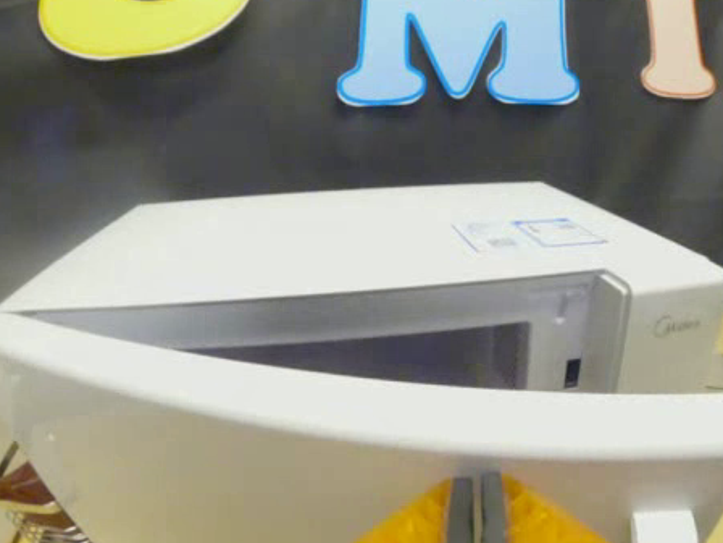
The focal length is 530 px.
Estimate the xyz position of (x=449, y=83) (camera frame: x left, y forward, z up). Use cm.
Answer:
(-11.1, 65.6, 29.3)

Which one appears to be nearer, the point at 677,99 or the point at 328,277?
the point at 328,277

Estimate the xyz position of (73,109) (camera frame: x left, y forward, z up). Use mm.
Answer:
(381, 555, 222)

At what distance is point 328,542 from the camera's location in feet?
0.545

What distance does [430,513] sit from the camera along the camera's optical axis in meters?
0.120

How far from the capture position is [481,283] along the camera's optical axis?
0.256 meters

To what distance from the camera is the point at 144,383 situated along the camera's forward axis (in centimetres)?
16.0

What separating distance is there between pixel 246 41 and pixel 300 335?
51.2cm

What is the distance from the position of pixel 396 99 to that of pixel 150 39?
0.342 m

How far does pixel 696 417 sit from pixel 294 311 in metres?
0.184

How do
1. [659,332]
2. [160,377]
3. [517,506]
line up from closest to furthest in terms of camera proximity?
1. [517,506]
2. [160,377]
3. [659,332]

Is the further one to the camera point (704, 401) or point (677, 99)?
point (677, 99)

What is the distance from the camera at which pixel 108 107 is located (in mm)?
570

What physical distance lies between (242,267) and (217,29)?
1.482 feet

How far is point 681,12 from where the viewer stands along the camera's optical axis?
26.19 inches

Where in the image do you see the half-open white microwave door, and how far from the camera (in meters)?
[347, 458], 0.143 meters

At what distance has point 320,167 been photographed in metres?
0.659

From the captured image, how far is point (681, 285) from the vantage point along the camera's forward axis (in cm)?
23.8
